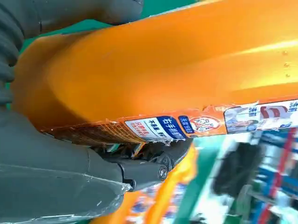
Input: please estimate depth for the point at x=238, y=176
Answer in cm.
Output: 82 cm
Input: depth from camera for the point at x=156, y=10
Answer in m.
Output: 0.35 m
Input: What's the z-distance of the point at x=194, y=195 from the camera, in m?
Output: 0.66 m
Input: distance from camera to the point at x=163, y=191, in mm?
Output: 387 mm
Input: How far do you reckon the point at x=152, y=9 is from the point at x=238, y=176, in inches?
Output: 29 in
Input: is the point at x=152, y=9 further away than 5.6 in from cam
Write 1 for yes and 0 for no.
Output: 1
